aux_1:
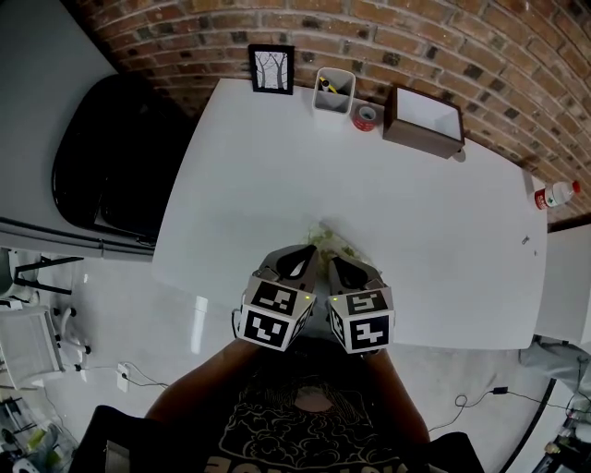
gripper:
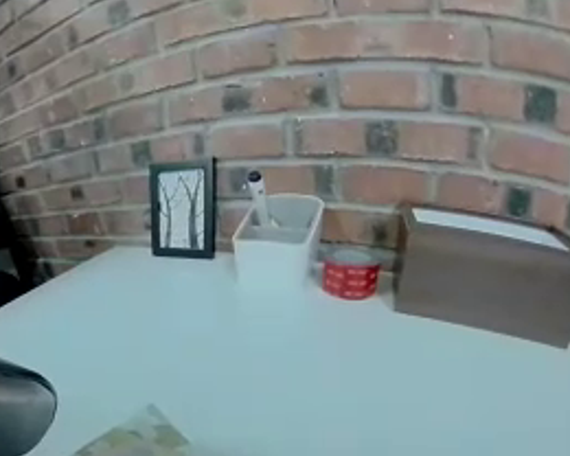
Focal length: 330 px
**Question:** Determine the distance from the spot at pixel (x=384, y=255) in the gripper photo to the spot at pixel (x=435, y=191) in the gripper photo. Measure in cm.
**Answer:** 10.4

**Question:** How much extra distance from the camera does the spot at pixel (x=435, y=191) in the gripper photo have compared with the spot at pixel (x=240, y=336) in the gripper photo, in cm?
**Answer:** 14.0

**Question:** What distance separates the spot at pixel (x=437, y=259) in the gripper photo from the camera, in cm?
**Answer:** 34.7

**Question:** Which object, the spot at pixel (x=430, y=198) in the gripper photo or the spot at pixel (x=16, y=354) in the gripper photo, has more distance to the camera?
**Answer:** spot at pixel (x=430, y=198) in the gripper photo

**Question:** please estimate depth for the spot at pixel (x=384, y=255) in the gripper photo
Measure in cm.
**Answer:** 48.8

